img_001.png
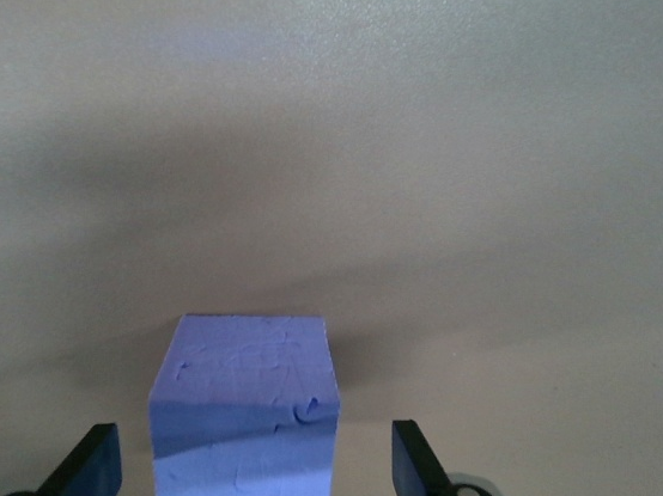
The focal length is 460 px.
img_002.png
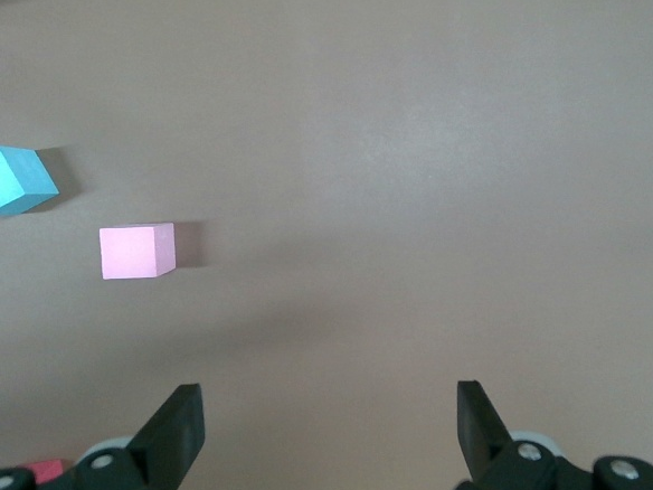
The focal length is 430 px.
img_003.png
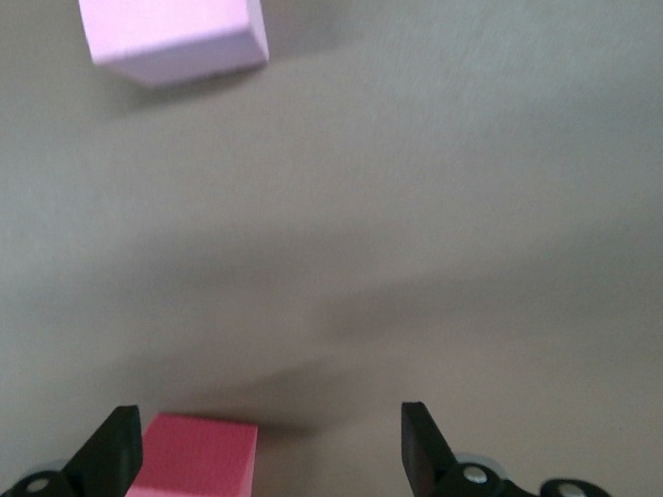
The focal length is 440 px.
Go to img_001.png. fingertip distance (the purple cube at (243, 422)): 2 centimetres.
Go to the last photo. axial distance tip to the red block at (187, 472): 4 centimetres.
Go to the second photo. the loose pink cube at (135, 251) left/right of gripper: Left.
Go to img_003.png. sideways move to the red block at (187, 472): 4 centimetres to the left.
